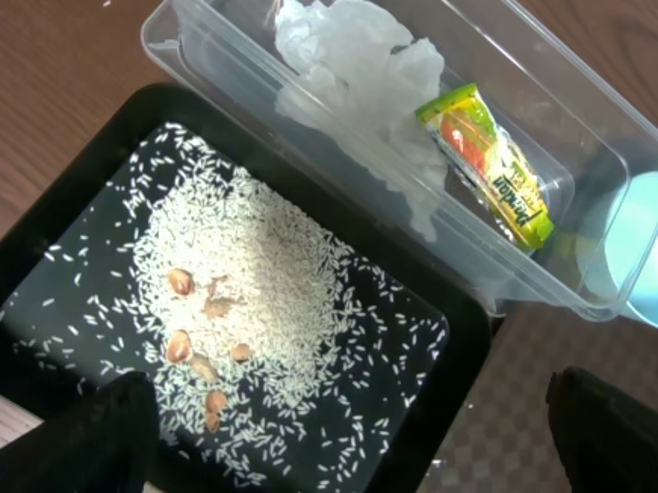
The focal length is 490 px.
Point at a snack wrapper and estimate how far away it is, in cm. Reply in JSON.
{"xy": [486, 158], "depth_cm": 36.2}
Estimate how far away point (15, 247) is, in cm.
26.8
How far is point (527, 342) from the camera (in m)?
0.373
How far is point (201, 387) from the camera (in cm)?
30.0
